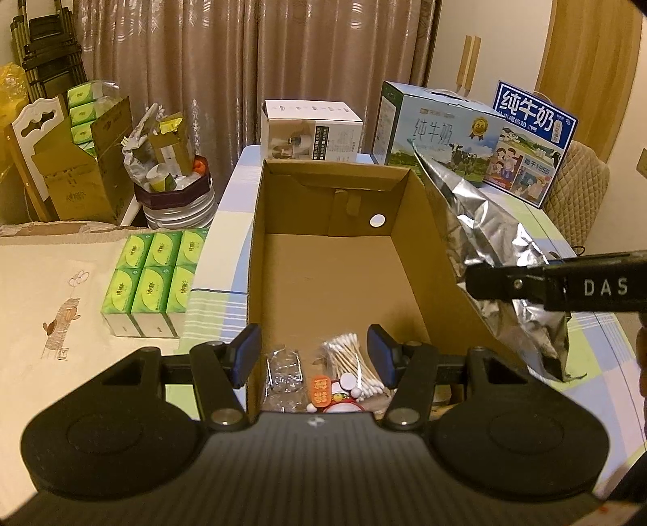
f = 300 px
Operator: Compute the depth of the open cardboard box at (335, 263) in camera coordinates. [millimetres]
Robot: roughly 439mm
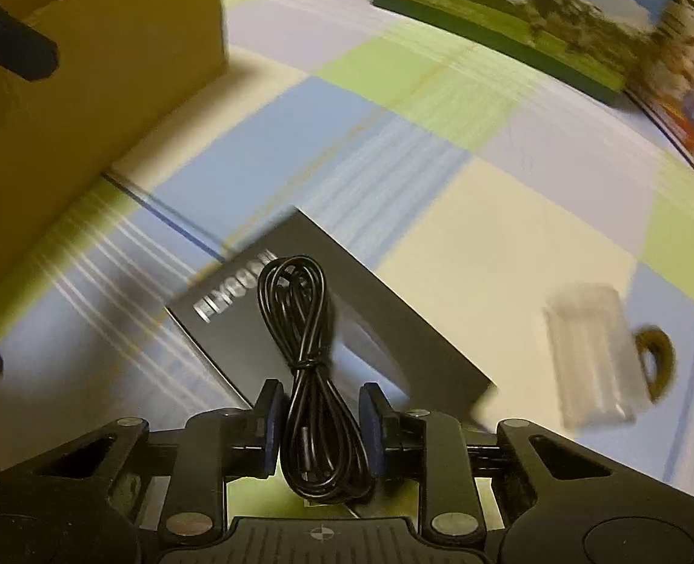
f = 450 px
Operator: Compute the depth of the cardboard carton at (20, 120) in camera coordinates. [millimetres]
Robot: roughly 186mm
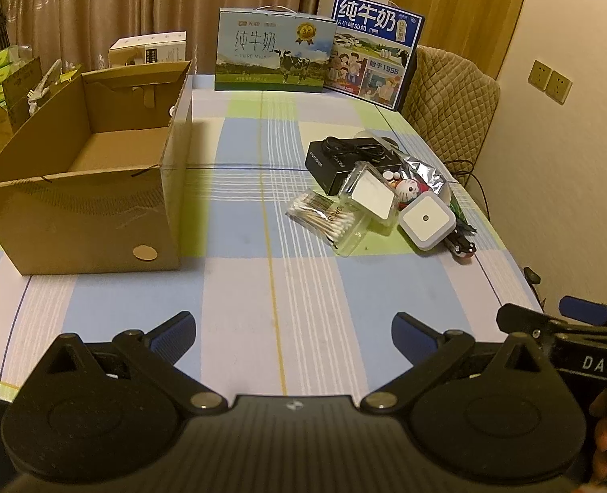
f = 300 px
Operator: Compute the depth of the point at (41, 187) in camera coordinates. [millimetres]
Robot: roughly 172mm
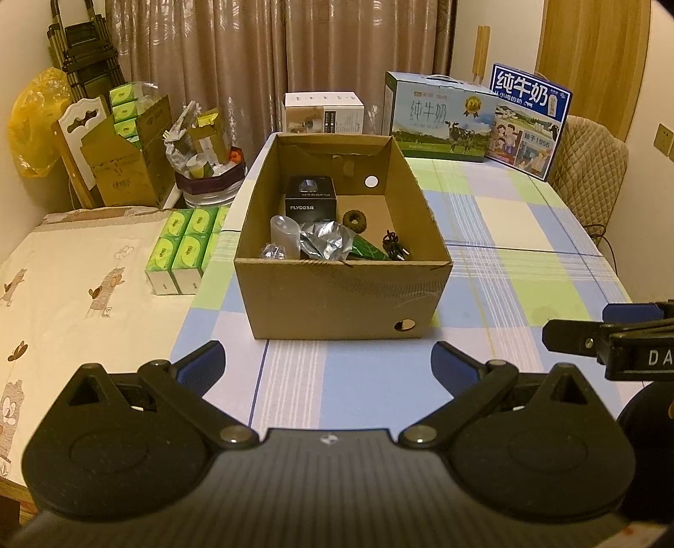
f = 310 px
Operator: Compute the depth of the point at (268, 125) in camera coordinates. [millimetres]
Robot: roughly 1634mm
